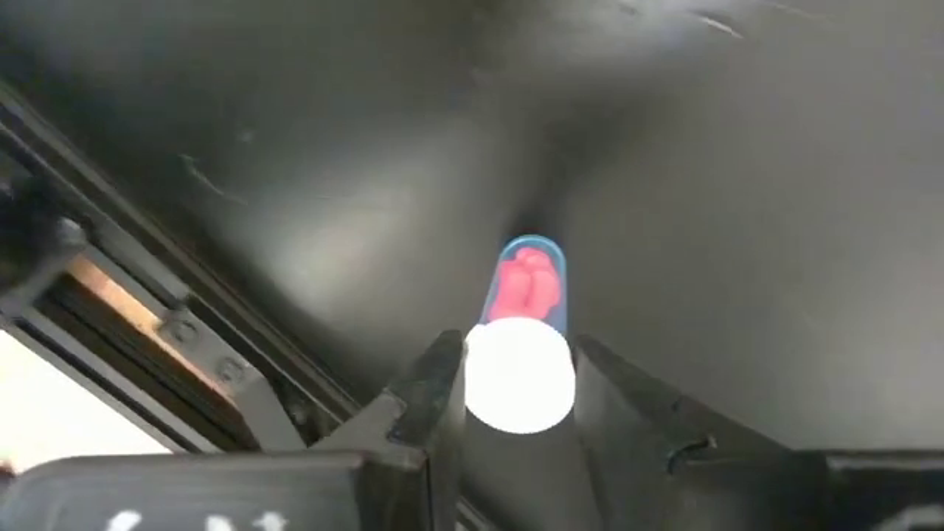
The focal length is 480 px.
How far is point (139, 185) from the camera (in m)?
0.17
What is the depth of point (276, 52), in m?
0.14
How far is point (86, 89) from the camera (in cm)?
15.3
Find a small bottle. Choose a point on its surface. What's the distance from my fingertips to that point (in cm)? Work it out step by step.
Where the fingertips would meet: at (520, 353), depth ≈ 11.0 cm
Small bottle: at (519, 366), depth ≈ 10.1 cm
Ahead = object depth − fingertip depth = 10.1 − 11.0 = -0.9 cm
Right of the fingertips ≈ -0.1 cm
Down from the fingertips ≈ 0.1 cm
Straight-line distance = √(ahead² + right² + down²) = √((-0.9)² + (-0.1)² + 0.1²) = 0.9 cm
